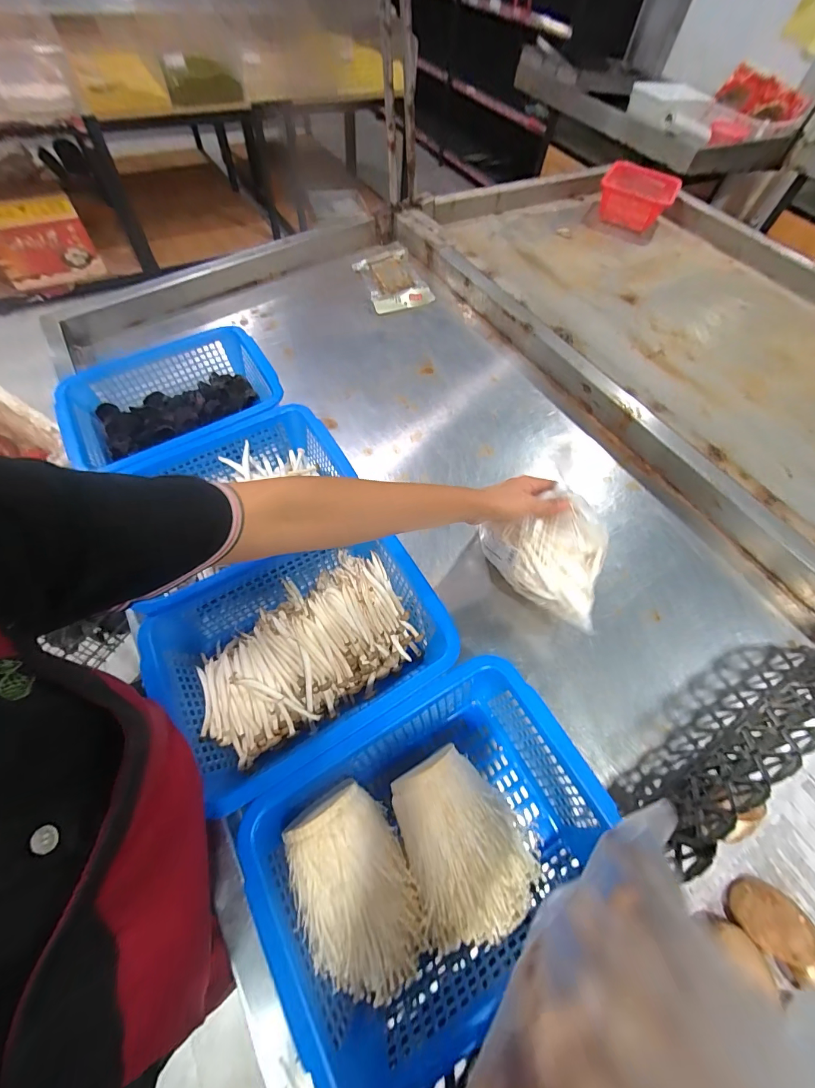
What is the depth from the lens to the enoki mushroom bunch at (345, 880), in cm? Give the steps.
Opposite edges: (321, 802), (390, 1002)
Actual span across the line of sight ≈ 18.5 cm
Span in pixels = sqrt((390 - 321)^2 + (1002 - 802)^2) = 212 px
Focal length ≈ 390 px
Depth = focal length * actual span / span in pixels = 390 * 18.5 / 212 = 34.0 cm
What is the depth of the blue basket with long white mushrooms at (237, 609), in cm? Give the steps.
Opposite edges: (173, 721), (414, 562)
Actual span across the line of sight ≈ 32.9 cm
Span in pixels = sqrt((414 - 173)^2 + (721 - 562)^2) = 289 px
Depth = focal length * actual span / span in pixels = 390 * 32.9 / 289 = 44.4 cm
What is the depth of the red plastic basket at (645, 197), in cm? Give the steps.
Opposite edges: (601, 180), (673, 203)
Actual span across the line of sight ≈ 20.8 cm
Span in pixels = sqrt((673 - 601)^2 + (203 - 180)^2) = 76 px
Depth = focal length * actual span / span in pixels = 390 * 20.8 / 76 = 106.7 cm
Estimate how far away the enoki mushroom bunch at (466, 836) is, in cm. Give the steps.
Opposite edges: (438, 750), (497, 942)
Actual span across the line of sight ≈ 18.8 cm
Span in pixels = sqrt((497 - 438)^2 + (942 - 750)^2) = 201 px
Depth = focal length * actual span / span in pixels = 390 * 18.8 / 201 = 36.5 cm
